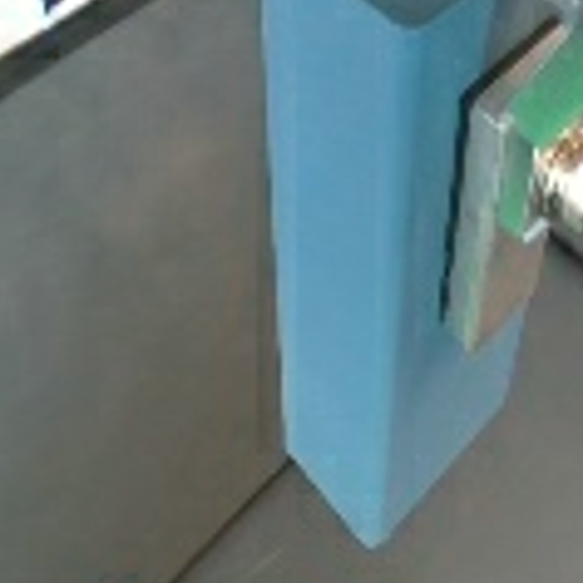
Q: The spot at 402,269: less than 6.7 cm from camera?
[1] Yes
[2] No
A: 2
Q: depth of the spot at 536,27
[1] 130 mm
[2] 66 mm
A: 1
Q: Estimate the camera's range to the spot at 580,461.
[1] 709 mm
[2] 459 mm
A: 2
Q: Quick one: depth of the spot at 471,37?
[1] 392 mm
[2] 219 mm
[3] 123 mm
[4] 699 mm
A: 3
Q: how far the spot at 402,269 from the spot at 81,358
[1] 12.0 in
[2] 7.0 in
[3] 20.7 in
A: 1
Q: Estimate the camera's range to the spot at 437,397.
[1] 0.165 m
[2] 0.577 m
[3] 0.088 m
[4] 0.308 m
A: 1
